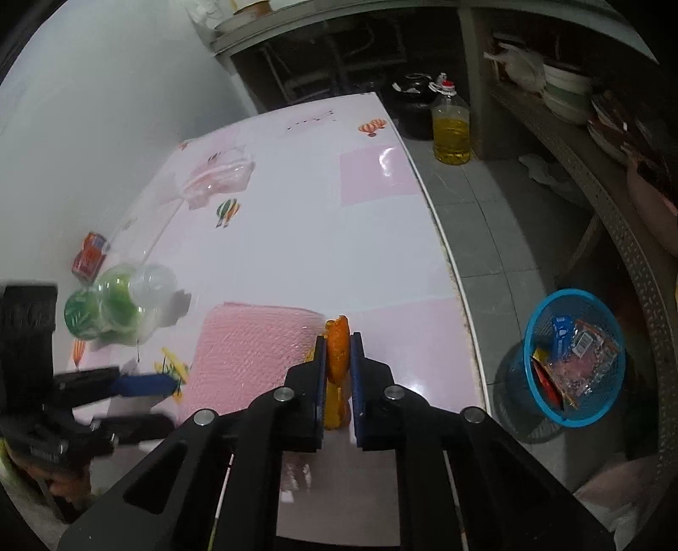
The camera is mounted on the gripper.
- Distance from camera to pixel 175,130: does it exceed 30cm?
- yep
